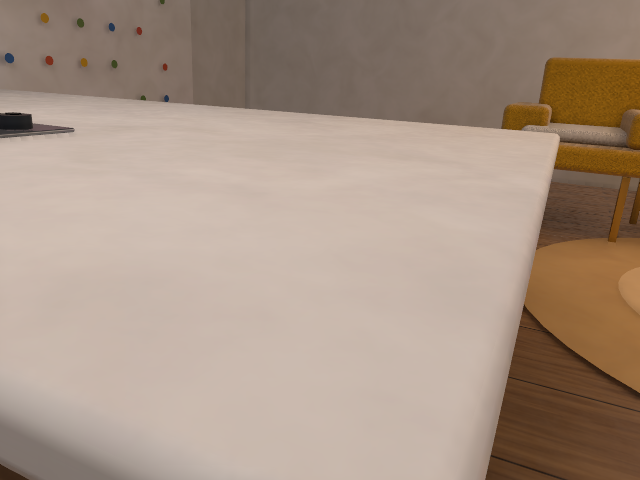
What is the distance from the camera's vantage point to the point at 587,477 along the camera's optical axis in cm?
126.6

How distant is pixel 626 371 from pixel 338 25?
510.0 cm

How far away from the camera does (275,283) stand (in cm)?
38.0

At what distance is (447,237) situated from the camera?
51.5 cm

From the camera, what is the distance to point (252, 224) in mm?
527

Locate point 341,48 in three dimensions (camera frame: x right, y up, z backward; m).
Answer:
(0.249, 2.221, -5.885)

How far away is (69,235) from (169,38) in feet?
16.89

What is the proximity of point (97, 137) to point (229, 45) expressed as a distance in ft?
17.90

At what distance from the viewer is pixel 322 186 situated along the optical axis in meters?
0.73

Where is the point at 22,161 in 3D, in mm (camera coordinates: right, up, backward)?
(-473, 125, -806)

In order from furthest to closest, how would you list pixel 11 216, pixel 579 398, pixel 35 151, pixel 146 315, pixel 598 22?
pixel 598 22
pixel 579 398
pixel 35 151
pixel 11 216
pixel 146 315

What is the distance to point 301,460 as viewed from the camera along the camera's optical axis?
0.676ft

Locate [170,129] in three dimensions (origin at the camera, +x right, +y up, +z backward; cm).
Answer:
(-39.6, 29.2, -134.3)

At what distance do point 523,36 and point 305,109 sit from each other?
2.56 metres

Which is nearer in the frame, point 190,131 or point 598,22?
point 190,131

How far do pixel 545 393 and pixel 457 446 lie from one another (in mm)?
1583

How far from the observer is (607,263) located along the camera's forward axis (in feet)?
9.20

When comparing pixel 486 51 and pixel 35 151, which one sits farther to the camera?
pixel 486 51

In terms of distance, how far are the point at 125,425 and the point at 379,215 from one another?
409mm

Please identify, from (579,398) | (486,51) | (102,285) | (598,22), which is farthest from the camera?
(486,51)

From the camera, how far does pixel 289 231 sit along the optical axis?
50.9 centimetres

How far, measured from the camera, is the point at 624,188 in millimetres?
3103

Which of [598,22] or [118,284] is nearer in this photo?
[118,284]
